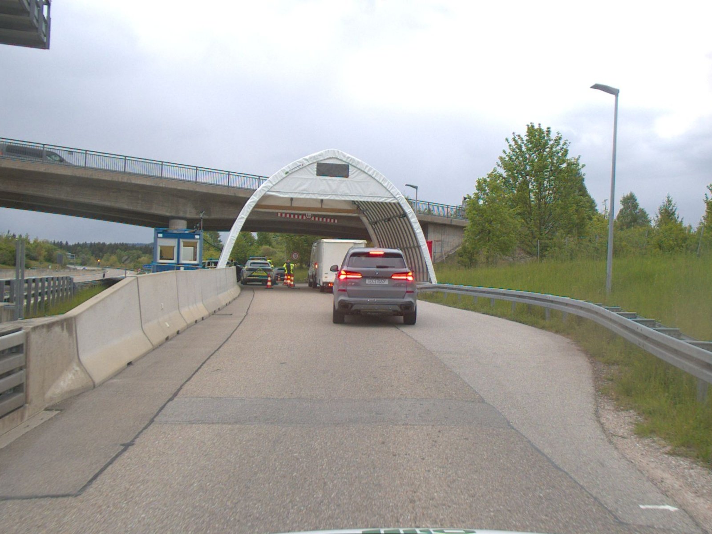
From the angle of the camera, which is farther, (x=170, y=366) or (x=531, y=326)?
(x=531, y=326)

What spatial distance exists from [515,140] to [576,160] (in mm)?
4641

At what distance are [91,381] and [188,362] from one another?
247 centimetres

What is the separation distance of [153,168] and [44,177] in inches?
266

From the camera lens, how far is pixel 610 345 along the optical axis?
12.3 m

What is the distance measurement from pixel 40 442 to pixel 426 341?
8406mm

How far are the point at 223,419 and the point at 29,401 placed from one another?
1.77m

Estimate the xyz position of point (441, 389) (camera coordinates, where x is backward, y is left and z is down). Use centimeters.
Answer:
(-862, -103, 141)

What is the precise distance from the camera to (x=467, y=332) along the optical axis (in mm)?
15504

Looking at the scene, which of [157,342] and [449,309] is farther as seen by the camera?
[449,309]

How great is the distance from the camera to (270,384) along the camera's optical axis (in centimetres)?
888

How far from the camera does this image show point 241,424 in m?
6.80

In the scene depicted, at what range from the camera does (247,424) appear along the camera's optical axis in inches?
269

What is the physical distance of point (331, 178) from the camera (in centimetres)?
3530

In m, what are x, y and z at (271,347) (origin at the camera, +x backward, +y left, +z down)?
(-12.40, 1.44, 1.32)

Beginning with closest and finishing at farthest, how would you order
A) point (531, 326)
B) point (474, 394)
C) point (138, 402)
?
1. point (138, 402)
2. point (474, 394)
3. point (531, 326)

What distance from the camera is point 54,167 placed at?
47.4 metres

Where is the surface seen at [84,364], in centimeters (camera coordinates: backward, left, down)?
(-830, 308, 106)

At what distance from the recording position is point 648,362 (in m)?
10.2

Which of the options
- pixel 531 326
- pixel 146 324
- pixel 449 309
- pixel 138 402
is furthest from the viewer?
pixel 449 309

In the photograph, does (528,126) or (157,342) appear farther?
(528,126)

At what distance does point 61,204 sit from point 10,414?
49387 mm

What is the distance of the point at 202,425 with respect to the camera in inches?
263
